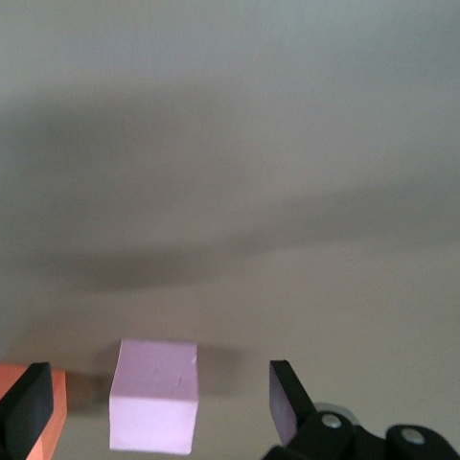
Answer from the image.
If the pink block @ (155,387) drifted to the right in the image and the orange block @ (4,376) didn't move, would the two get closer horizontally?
no
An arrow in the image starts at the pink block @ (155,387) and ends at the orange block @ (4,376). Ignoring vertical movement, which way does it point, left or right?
left
